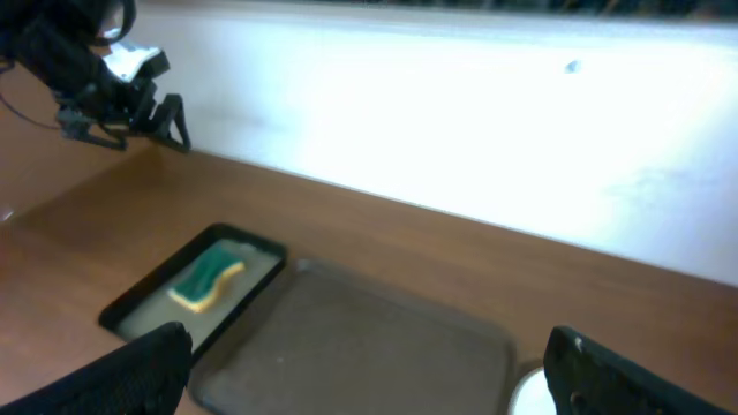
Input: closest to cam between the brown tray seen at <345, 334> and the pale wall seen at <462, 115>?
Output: The brown tray is nearer.
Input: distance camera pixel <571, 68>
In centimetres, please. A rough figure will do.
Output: Close to 55 cm.
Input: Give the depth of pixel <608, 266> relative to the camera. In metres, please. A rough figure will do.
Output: Depth: 0.66 m.
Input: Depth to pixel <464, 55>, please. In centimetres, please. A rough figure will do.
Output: Somewhere near 60 cm.
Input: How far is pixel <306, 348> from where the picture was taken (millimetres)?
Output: Approximately 547 mm.
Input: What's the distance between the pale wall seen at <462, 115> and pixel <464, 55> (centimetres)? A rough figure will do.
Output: Looks like 10 cm.
